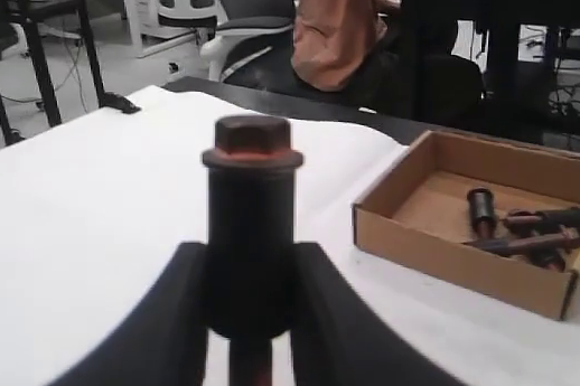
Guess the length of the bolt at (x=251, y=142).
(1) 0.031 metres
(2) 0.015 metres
2

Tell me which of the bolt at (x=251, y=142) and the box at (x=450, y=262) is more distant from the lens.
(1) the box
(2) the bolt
1

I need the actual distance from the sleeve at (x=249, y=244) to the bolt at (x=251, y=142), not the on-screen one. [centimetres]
2.0 centimetres

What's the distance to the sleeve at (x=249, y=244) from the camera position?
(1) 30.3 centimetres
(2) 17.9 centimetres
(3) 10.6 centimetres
3

